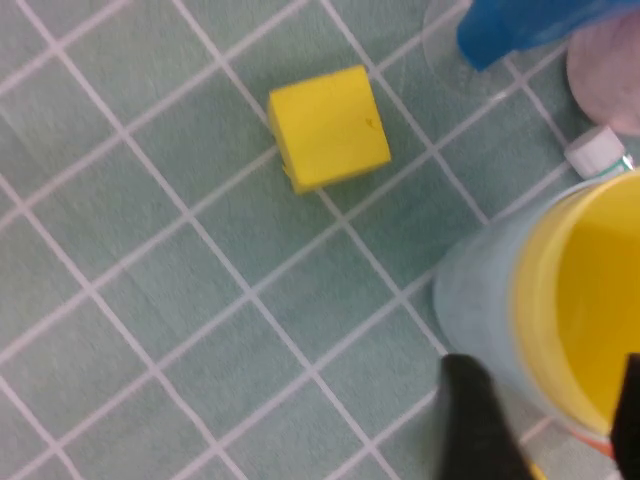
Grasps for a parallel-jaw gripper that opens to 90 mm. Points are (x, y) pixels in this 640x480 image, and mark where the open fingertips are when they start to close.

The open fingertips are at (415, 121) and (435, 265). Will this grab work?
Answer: No

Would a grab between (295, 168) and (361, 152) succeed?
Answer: No

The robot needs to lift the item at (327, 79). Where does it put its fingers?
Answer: [[254, 162], [391, 125]]

